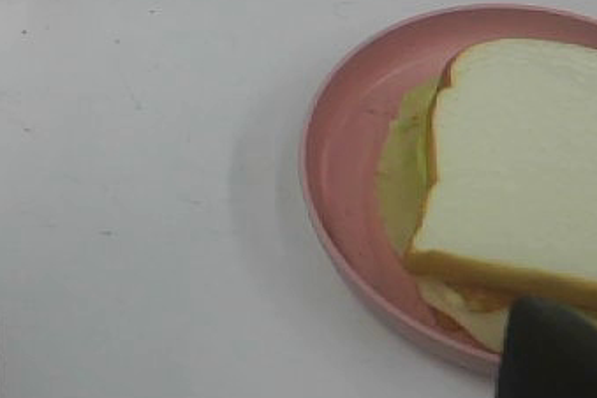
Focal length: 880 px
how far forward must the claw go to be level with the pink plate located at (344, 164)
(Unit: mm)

Around 295 millimeters.

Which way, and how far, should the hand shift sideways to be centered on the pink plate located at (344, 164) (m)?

0.054 meters to the right.

